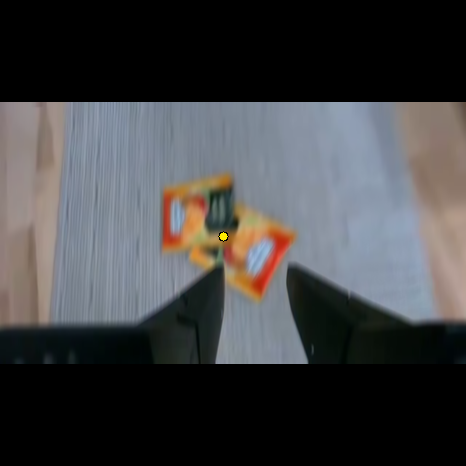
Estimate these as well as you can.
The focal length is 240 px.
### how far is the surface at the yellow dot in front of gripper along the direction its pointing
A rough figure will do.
For the fingertips to be even with the surface at the yellow dot, the arm must advance 0.10m.

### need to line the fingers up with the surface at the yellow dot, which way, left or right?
From the hand's current position, the surface at the yellow dot is to the left.

